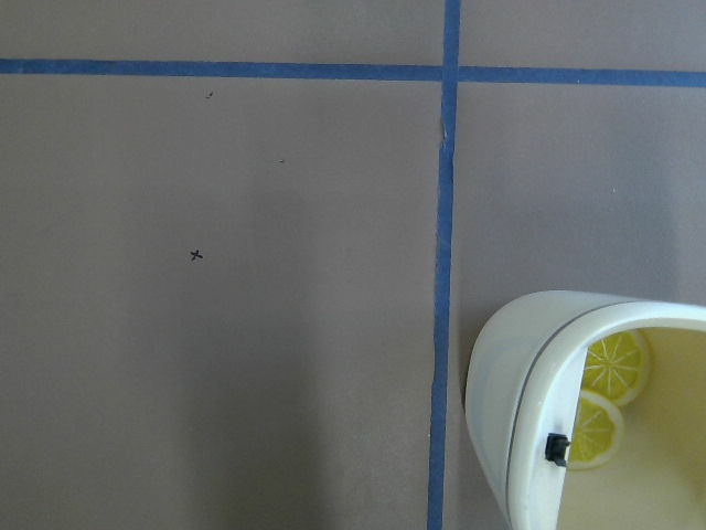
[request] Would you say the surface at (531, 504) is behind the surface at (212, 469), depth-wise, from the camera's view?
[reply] No
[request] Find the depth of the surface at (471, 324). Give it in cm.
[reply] About 34.6 cm
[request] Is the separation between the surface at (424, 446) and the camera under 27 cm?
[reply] No
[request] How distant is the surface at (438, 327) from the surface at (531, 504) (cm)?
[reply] About 14.6 cm
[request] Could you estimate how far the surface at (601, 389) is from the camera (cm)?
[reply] About 33.7 cm
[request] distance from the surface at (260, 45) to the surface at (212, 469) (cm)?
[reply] About 28.9 cm
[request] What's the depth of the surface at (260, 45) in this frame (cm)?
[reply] About 34.1 cm
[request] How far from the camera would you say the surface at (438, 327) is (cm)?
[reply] About 34.6 cm
